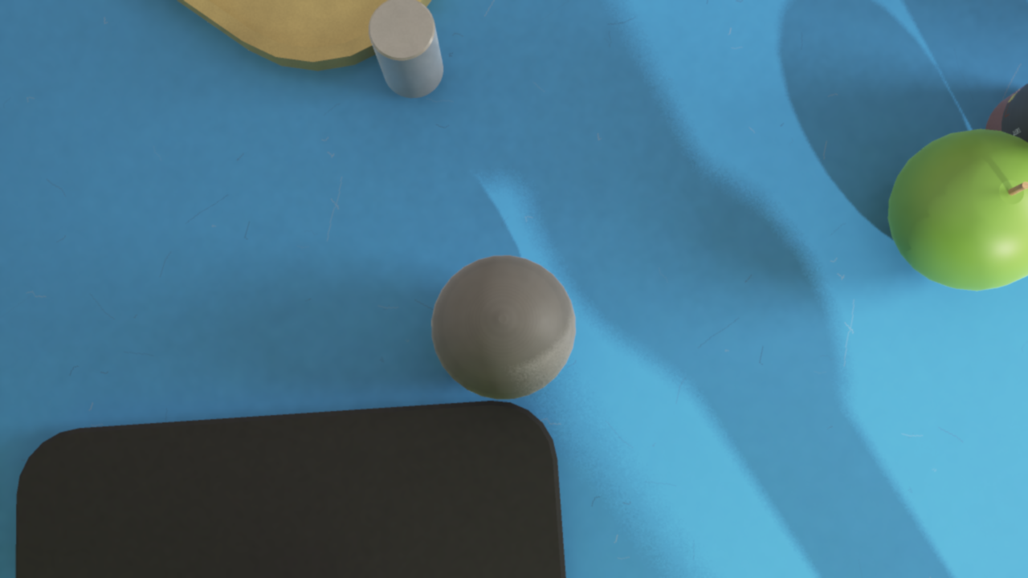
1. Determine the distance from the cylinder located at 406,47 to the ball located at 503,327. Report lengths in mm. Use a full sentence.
The estimated distance from the ball located at 503,327 to the cylinder located at 406,47 is 119 millimetres.
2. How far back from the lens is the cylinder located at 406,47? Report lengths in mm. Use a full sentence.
Looking through the camera, the cylinder located at 406,47 is about 380 millimetres away.
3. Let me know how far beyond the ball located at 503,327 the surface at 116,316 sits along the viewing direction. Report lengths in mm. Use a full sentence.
Taking the ball located at 503,327 as the reference, the surface at 116,316 is farther away by 58 millimetres.
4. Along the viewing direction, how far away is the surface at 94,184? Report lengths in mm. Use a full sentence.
The surface at 94,184 lies at roughly 418 millimetres from the camera.
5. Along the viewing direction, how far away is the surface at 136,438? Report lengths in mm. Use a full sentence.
The camera's distance to the surface at 136,438 comes out to 392 millimetres.
